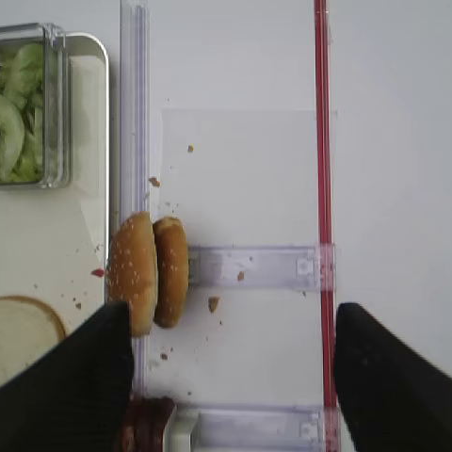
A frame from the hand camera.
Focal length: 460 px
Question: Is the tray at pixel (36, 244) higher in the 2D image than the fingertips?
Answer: Yes.

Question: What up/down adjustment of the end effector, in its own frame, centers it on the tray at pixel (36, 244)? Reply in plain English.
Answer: The gripper's vertical error to the tray at pixel (36, 244), expressed in its own frame, is 10.9 cm down.

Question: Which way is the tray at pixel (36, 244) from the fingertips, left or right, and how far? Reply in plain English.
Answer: Taken left-right from the claw, the tray at pixel (36, 244) is located 17.9 cm left.

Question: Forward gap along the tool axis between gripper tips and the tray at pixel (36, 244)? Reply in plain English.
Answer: Along the tool axis, the tray at pixel (36, 244) sits beyond the tool tip by 28.5 cm.

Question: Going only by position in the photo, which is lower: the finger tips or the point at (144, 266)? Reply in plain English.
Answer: The finger tips are lower in the photo.

